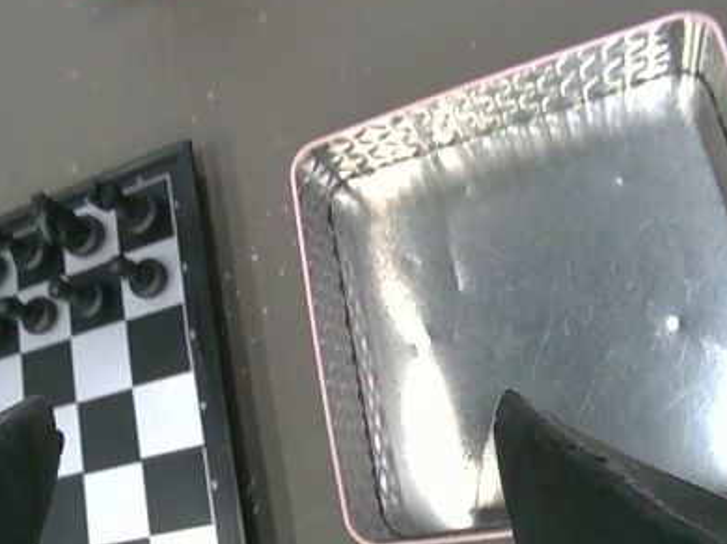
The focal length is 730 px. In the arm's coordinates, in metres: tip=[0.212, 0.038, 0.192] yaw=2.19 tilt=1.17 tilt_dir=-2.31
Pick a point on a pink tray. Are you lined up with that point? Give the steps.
Pink tray: at (576, 287)
Spot straight below the gripper: (465, 456)
Offset right in the picture ≈ 0.050 m
Offset up in the picture ≈ 0.067 m
Picture right, in the arm's axes = (cos(yaw), sin(yaw)) = (cos(2.19), sin(2.19)) = (-0.580, 0.814)
Picture up, in the arm's axes = (-sin(yaw), cos(yaw)) = (-0.814, -0.580)
Move = offset right × picture right + offset up × picture up = 0.050 × (-0.580, 0.814) + 0.067 × (-0.814, -0.580) = (-0.084, 0.002) m
New position = tip + move = (0.212, 0.038) + (-0.084, 0.002) = (0.128, 0.040) m
Distance to move = √((-0.084)² + 0.002²) = 0.084 m
Lined up (within 0.02 m)? 0.084 ≥ 0.02, so no
